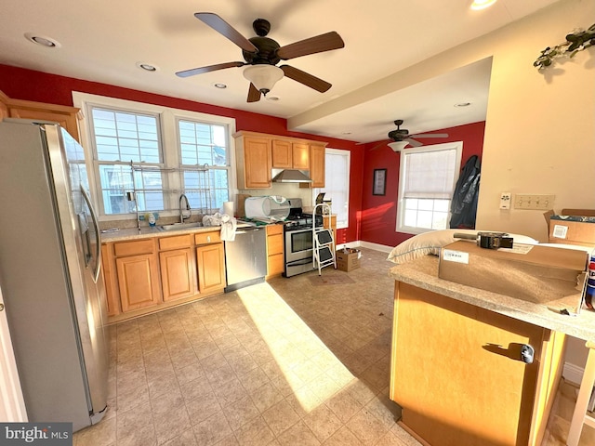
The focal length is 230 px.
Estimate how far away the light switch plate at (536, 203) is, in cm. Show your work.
Endpoints: (512, 202), (554, 202)
Physical size ~ 30.1 cm
Size in pixels = 554 - 512 = 42 px
Depth = focal length * physical size / size in pixels = 230 * 30.1 / 42 = 164.8 cm
